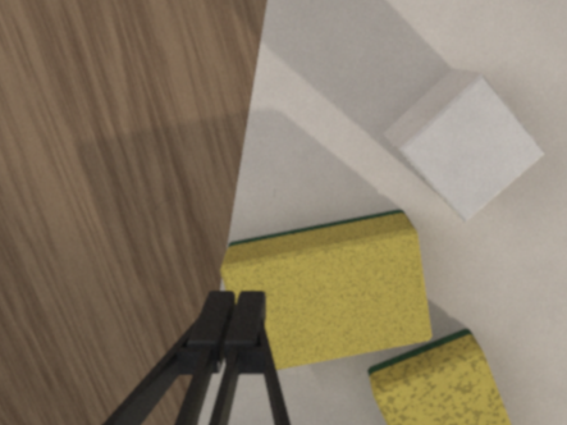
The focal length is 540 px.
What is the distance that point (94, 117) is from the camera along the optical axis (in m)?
0.268

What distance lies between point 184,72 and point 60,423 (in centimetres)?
21.3

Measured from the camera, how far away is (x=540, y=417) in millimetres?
316

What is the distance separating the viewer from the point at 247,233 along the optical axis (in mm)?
284

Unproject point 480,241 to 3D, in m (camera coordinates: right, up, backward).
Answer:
(0.106, -0.015, -0.283)

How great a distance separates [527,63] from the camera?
0.837 ft

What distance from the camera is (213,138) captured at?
27.0 centimetres

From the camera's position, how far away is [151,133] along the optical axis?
27.0 centimetres

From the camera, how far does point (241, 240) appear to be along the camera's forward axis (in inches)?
11.16

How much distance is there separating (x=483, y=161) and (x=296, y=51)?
101mm

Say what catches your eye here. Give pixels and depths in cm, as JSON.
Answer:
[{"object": "sponge", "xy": [335, 287], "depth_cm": 25.5}, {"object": "block", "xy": [465, 141], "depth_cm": 22.2}]

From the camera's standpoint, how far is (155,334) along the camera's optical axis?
0.303 m

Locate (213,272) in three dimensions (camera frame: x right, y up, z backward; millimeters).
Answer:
(-37, -32, -291)

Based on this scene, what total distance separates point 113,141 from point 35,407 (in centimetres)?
16.3
